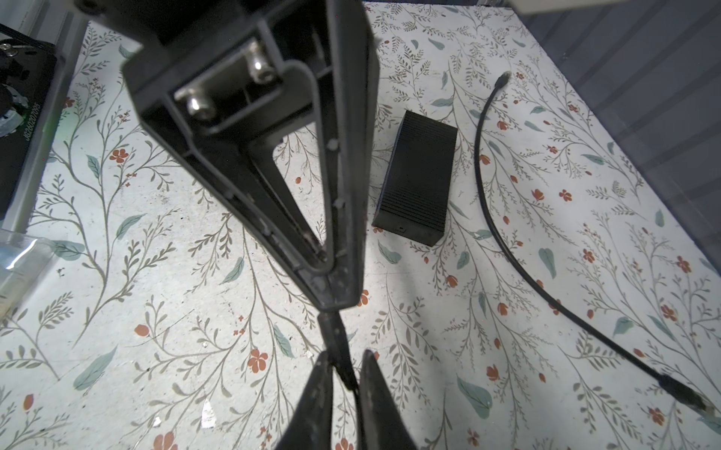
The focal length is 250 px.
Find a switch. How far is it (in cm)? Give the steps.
Pixel: (417, 183)
Opposite edges: (387, 169), (449, 187)
Apparent span = sqrt((449 - 387)^2 + (187 - 169)^2) = 65 px
Physical span ≈ 6.8 cm
Distance = focal length * physical span / apparent span = 250 * 6.8 / 65 = 26.2 cm
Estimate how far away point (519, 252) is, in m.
0.275
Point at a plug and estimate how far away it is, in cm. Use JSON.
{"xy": [336, 332], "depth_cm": 8.8}
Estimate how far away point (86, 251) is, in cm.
21.5
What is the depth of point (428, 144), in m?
0.286
